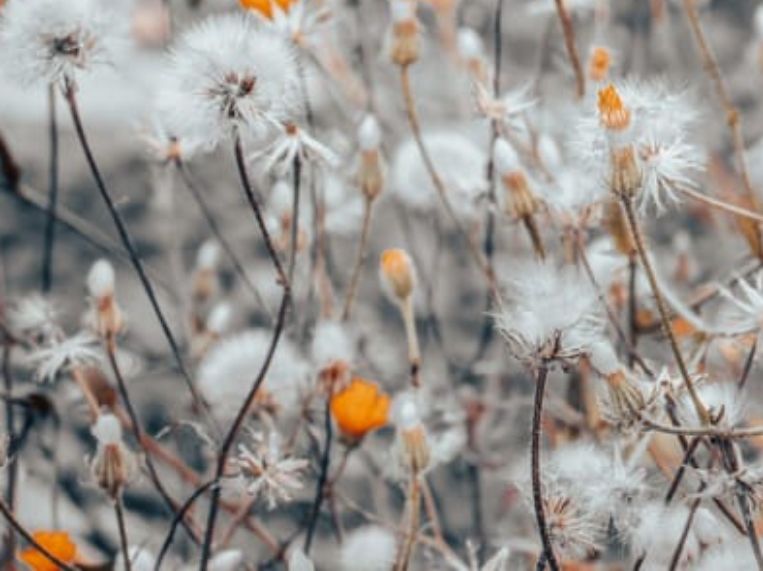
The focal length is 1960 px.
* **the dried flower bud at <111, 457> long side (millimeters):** 20
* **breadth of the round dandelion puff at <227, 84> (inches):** 1.4
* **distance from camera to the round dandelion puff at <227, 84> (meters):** 0.466
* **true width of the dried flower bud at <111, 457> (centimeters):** 1.0
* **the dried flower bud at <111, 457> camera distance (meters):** 0.478
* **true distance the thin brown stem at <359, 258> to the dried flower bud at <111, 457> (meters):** 0.091
